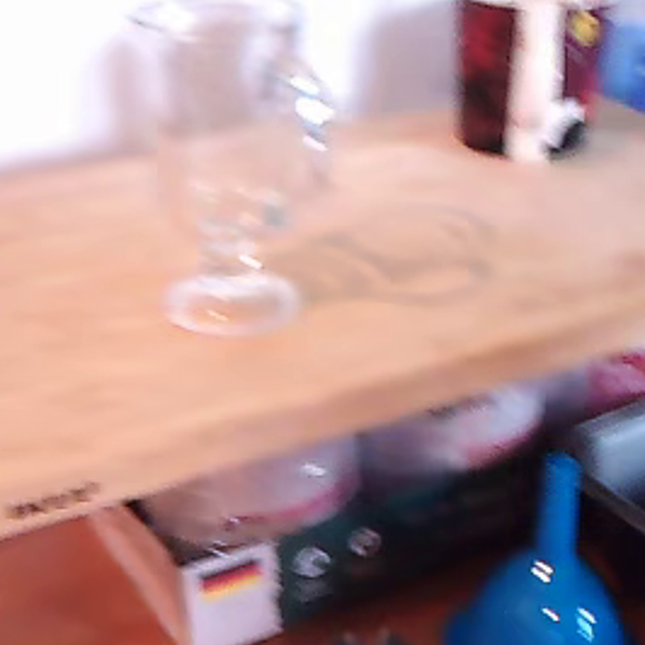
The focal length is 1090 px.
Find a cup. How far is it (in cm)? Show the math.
Pixel: (532, 42)
Opposite edges: (459, 69), (597, 69)
Apparent span = 597 - 459 = 138 px
Physical span ≈ 7.3 cm
Distance from the camera = focal length × physical span / apparent span = 1090 × 7.3 / 138 = 57.7 cm
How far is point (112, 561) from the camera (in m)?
0.535
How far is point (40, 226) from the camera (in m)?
0.530
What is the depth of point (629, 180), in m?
0.590
